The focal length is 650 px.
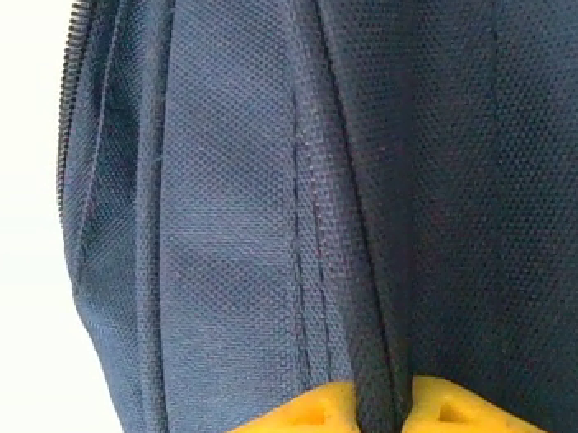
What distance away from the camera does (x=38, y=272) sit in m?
0.35

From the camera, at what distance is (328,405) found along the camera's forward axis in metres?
0.09

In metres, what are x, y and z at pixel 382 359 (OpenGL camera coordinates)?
(0.011, -0.017, -0.078)

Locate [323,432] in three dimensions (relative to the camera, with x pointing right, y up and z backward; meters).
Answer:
(0.004, -0.025, -0.077)

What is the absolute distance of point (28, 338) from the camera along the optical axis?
1.179 ft

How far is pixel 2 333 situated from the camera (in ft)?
1.22

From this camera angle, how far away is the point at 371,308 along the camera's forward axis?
0.08 meters

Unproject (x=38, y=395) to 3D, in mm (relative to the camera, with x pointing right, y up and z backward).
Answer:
(-128, -92, -362)

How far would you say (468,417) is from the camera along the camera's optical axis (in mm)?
78

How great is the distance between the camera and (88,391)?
33.8cm

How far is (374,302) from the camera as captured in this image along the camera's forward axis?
7.7cm

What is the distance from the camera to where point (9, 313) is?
36.6cm
